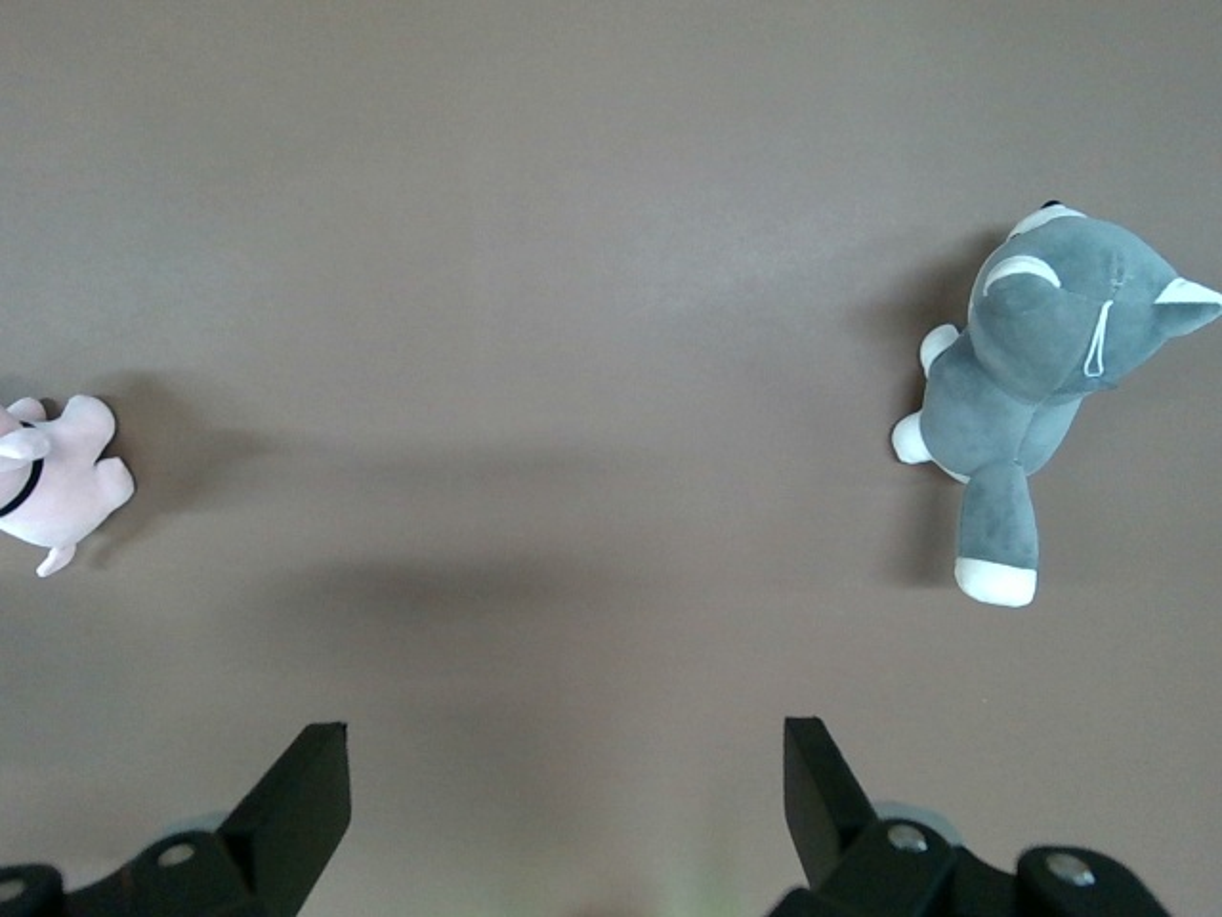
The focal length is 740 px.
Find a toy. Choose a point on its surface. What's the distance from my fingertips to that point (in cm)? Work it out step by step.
Where the fingertips would meet: at (566, 730), depth: about 16.4 cm
Toy: at (58, 491), depth: about 56.1 cm
Forward = object depth - fingertip depth = 56.1 - 16.4 = 39.7 cm
Right of the fingertips: about -41.6 cm
Down from the fingertips: about -3.6 cm
Distance = sqrt(forward^2 + right^2 + down^2) = sqrt(39.7^2 + (-41.6)^2 + (-3.6)^2) = 57.6 cm
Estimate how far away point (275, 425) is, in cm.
61.6
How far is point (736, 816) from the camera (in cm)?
66.5
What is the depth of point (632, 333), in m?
0.596
